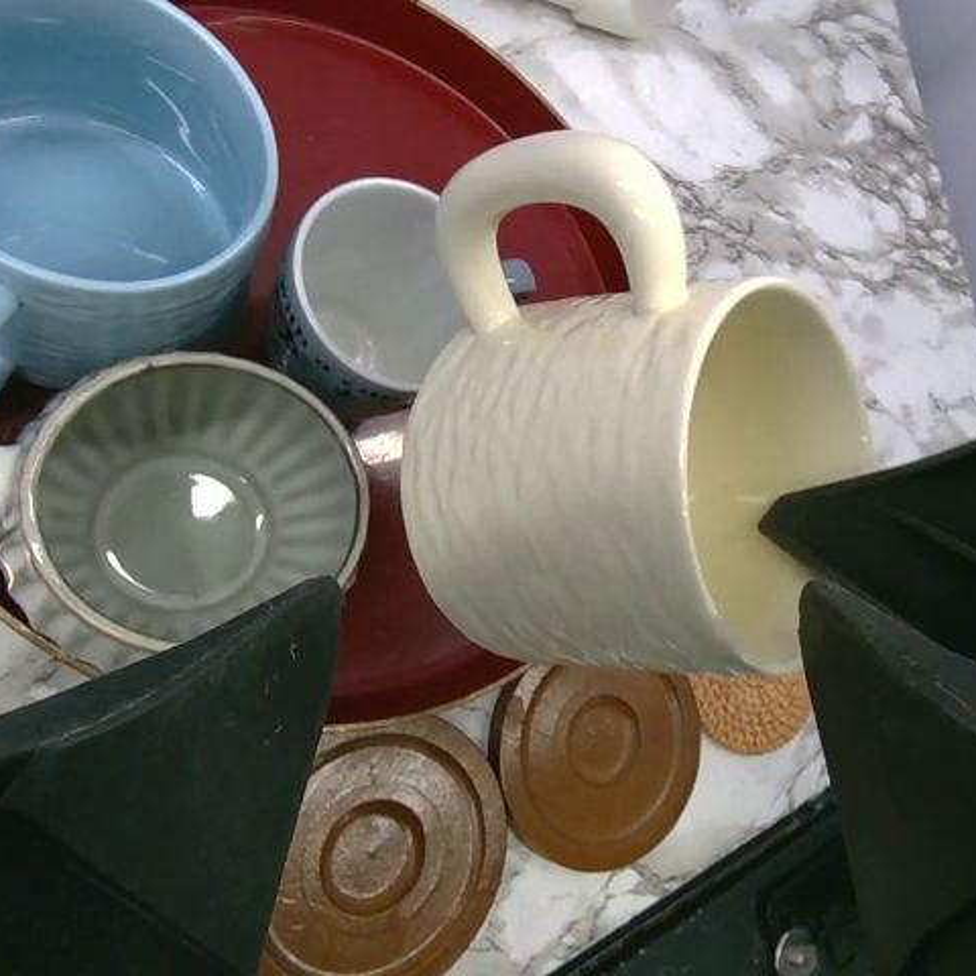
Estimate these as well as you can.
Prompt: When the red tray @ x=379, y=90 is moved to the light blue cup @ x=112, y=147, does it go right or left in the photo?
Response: left

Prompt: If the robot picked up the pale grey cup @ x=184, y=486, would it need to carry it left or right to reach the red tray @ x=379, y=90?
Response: right

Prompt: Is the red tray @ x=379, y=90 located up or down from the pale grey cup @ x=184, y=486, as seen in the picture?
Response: up

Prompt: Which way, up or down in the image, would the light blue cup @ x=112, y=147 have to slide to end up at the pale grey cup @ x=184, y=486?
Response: down

